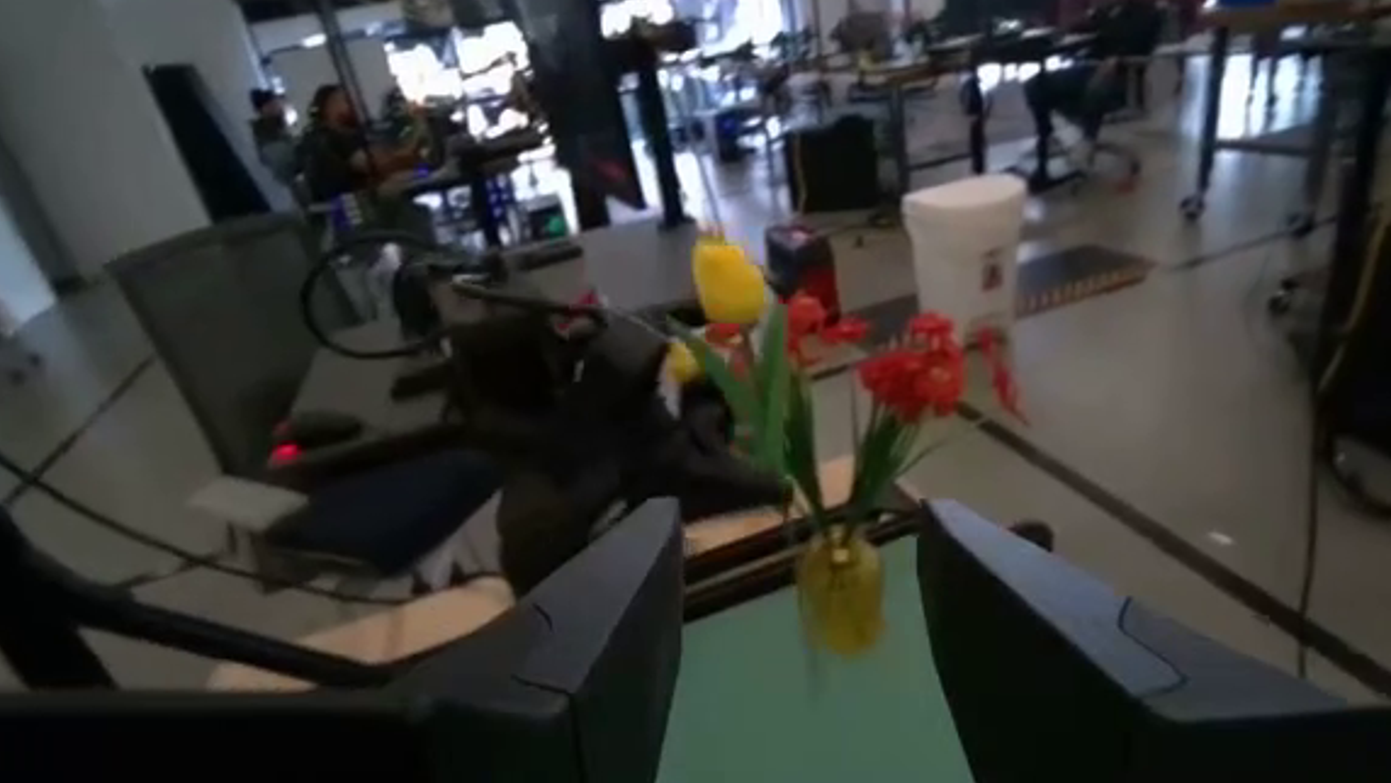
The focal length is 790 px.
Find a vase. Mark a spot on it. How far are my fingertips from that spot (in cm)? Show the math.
Where the fingertips would meet: pixel (808, 529), depth ≈ 10.9 cm
Vase: pixel (840, 560), depth ≈ 68.0 cm
Ahead = object depth − fingertip depth = 68.0 − 10.9 = 57.1 cm
Right of the fingertips ≈ 8.3 cm
Down from the fingertips ≈ 12.4 cm
Total distance = √(ahead² + right² + down²) = √(57.1² + 8.3² + 12.4²) = 59.0 cm
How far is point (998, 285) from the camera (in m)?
3.152
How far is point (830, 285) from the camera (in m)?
3.663
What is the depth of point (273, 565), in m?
1.510
